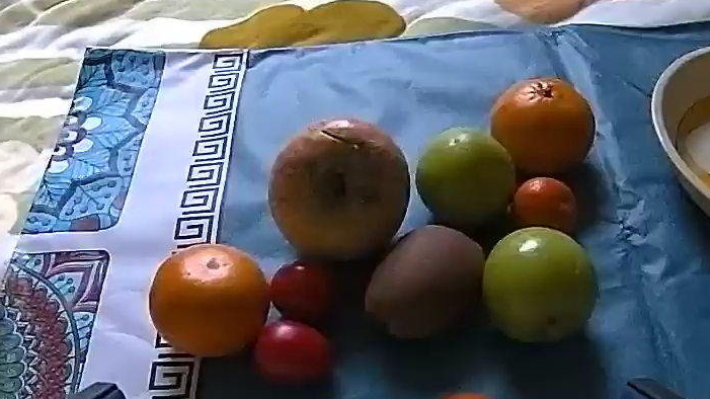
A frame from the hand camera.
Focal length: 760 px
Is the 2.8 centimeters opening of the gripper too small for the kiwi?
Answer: Yes.
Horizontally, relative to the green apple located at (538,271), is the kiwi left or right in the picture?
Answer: Left.
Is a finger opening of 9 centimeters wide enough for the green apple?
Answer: Yes.
